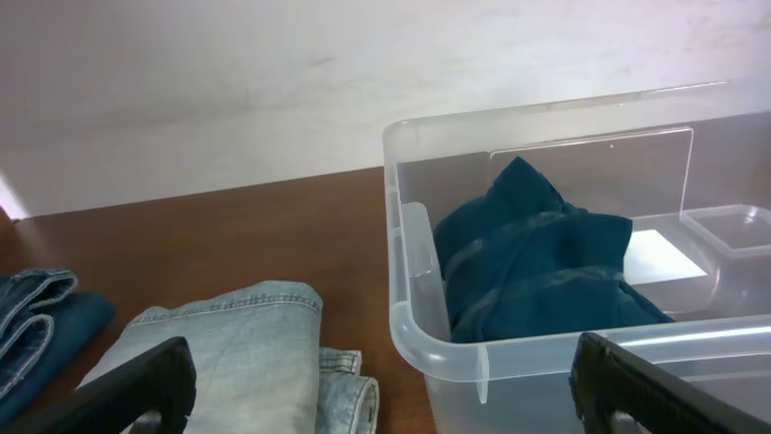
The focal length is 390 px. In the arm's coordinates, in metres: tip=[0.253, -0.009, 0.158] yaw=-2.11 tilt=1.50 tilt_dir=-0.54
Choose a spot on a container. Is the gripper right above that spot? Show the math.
Container: pixel (416, 326)
Spot straight below the gripper: below the image
Gap right in the image ~ 0.009 m
Gap up in the image ~ 0.040 m
Image right, in the arm's axes = (cos(yaw), sin(yaw)) = (cos(-2.11), sin(-2.11)) = (-0.513, -0.858)
Image up, in the arm's axes = (-sin(yaw), cos(yaw)) = (0.858, -0.513)
Move = gap right * image right + gap up * image up = 0.009 * (-0.513, -0.858) + 0.040 * (0.858, -0.513) = (0.030, -0.028) m
Goal = tip + move = (0.253, -0.009) + (0.030, -0.028) = (0.283, -0.037) m
Distance to move = sqrt(0.030**2 + (-0.028)**2) = 0.041 m
Lined up (within 0.02 m)? 0.041 >= 0.02, so no
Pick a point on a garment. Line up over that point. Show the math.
Garment: pixel (542, 265)
Spot straight below the gripper: below the image
Gap right in the image ~ 0.097 m
Gap up in the image ~ 0.149 m
Image right, in the arm's axes = (cos(yaw), sin(yaw)) = (cos(-2.11), sin(-2.11)) = (-0.513, -0.858)
Image up, in the arm's axes = (-sin(yaw), cos(yaw)) = (0.858, -0.513)
Move = gap right * image right + gap up * image up = 0.097 * (-0.513, -0.858) + 0.149 * (0.858, -0.513) = (0.078, -0.160) m
Goal = tip + move = (0.253, -0.009) + (0.078, -0.160) = (0.331, -0.169) m
Distance to move = sqrt(0.078**2 + (-0.160)**2) = 0.178 m
Lined up already (within 0.02 m)? 0.178 >= 0.02, so no
